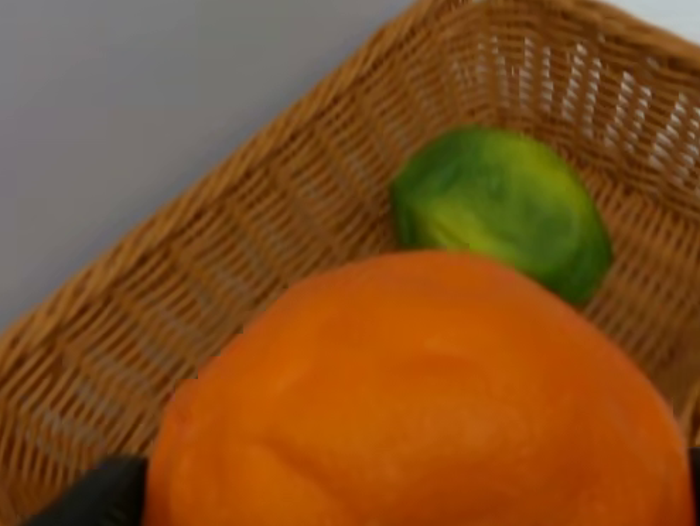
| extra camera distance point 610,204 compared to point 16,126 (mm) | 85 |
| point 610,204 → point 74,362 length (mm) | 263 |
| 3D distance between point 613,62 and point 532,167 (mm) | 73 |
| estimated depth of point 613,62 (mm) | 408 |
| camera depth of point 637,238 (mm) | 411 |
